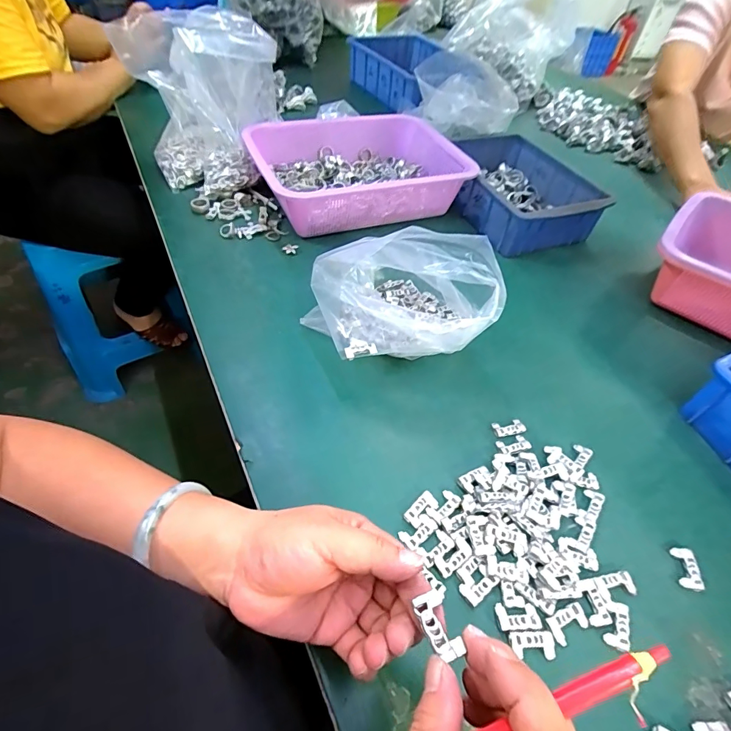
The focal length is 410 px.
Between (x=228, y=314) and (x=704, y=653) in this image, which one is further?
(x=228, y=314)

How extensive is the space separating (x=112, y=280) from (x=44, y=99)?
31.41 inches

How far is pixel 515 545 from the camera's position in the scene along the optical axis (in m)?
0.323

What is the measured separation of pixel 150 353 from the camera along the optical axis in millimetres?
1150

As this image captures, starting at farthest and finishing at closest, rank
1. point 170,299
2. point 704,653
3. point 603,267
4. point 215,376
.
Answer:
point 170,299
point 603,267
point 215,376
point 704,653

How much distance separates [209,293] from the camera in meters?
0.497

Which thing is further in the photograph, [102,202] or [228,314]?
[102,202]

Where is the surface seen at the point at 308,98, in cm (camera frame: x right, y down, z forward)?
(-12.4, -57.9, 90.0)

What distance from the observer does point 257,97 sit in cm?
70.5

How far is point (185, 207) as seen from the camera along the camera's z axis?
23.02 inches

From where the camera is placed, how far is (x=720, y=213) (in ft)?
1.945

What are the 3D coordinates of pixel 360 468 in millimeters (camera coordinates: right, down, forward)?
(-5, 90, 362)

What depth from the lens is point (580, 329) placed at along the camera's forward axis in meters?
0.504

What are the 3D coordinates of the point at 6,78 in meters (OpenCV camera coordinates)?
(-0.545, -0.435, 0.630)

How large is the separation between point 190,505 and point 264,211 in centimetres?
46.7

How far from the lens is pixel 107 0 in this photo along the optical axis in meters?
1.044

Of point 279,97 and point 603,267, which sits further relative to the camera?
point 279,97

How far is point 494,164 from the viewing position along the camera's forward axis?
2.441 ft

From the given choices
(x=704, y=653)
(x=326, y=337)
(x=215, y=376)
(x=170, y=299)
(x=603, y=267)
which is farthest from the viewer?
(x=170, y=299)

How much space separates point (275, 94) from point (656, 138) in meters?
0.738

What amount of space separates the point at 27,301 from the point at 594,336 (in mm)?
1678

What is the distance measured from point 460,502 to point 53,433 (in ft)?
1.009

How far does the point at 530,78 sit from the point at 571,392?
924mm
